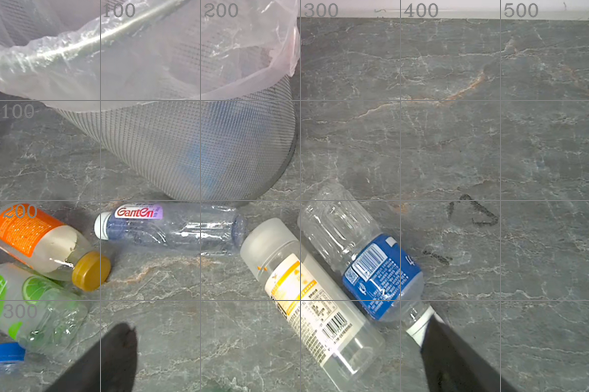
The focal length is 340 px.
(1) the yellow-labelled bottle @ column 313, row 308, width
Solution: A gripper closing on the yellow-labelled bottle @ column 313, row 308 needs an opening of about 5.6 cm.
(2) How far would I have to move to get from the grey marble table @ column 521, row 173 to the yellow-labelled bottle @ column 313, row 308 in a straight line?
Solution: Going straight from the grey marble table @ column 521, row 173 to the yellow-labelled bottle @ column 313, row 308 covers 27.9 cm.
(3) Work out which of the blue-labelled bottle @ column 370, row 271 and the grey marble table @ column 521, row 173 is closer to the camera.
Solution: Of the grey marble table @ column 521, row 173 and the blue-labelled bottle @ column 370, row 271, the one nearer the lens is the blue-labelled bottle.
